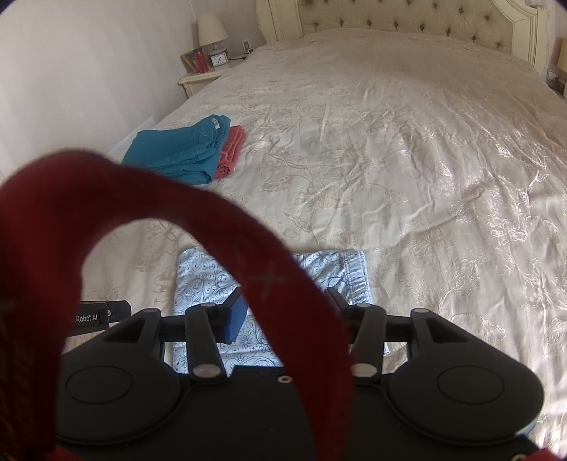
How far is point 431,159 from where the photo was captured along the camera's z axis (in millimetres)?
456

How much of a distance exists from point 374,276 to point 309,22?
1.602 metres

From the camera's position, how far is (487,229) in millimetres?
333

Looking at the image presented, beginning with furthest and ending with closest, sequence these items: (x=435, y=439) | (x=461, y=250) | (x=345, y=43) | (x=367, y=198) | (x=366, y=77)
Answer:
(x=345, y=43)
(x=366, y=77)
(x=367, y=198)
(x=461, y=250)
(x=435, y=439)

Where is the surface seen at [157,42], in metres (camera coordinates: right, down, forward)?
(-0.838, -1.247, 1.234)

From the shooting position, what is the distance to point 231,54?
1.544 m

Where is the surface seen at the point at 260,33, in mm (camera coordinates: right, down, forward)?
(-176, -1349, 1408)

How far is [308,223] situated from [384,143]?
270 millimetres

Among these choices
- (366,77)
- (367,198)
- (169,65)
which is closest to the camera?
(367,198)

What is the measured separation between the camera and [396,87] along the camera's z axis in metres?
0.714

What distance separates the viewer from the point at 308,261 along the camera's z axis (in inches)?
13.36

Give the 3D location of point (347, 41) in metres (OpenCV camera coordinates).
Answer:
(0.301, -0.959, 1.045)

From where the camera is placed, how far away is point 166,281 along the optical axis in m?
0.380

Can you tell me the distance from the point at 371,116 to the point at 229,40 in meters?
1.554

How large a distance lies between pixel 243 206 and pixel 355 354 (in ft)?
1.301

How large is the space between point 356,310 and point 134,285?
0.404 metres

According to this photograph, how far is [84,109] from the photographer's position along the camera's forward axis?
0.989m

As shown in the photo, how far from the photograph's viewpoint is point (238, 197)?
1.520ft

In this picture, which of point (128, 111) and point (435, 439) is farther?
point (128, 111)

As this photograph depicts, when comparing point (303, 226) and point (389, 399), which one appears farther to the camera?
point (303, 226)

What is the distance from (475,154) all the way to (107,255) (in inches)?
31.35

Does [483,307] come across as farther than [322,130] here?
No

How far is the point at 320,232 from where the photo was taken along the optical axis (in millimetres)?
390
